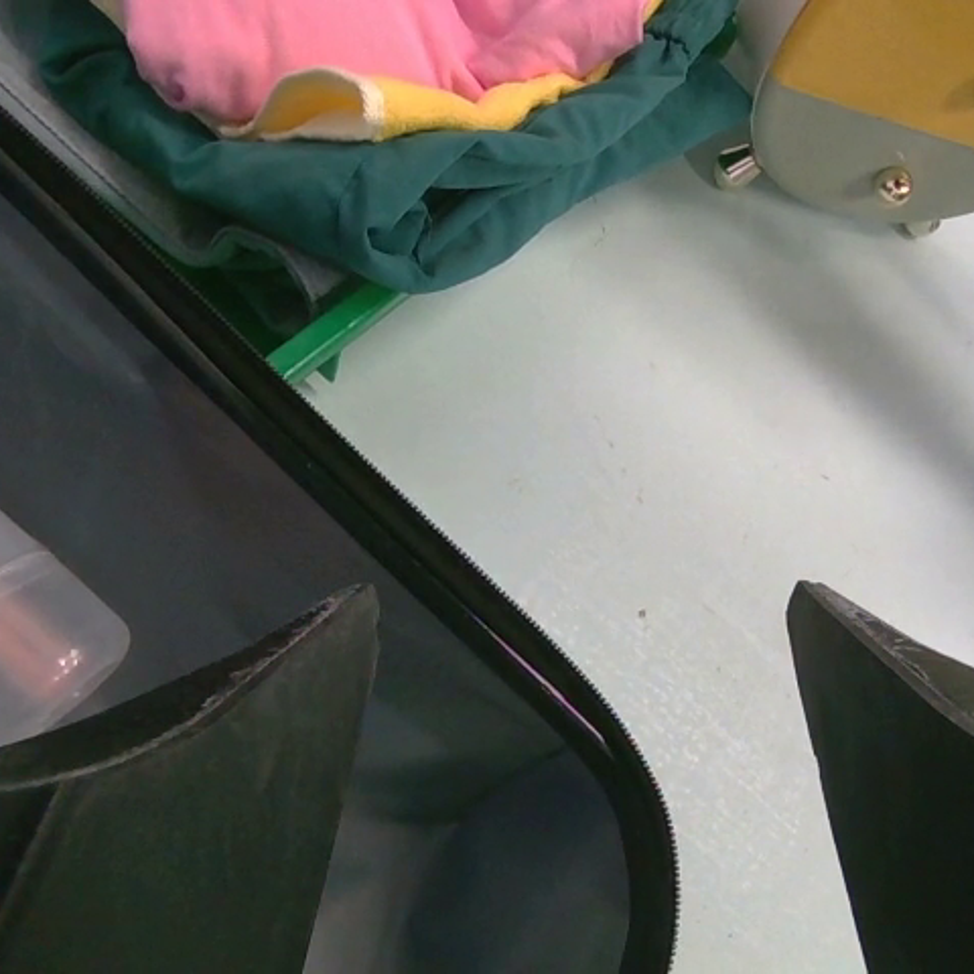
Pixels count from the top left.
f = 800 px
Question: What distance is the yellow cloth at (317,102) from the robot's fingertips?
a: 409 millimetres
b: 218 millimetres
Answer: b

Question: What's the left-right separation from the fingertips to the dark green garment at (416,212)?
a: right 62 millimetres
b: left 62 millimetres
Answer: b

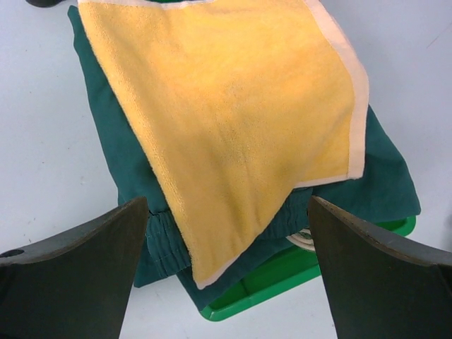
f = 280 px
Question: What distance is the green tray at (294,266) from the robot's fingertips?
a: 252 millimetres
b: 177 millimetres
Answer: b

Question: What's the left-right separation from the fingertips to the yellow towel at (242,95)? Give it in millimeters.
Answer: Right 14 millimetres

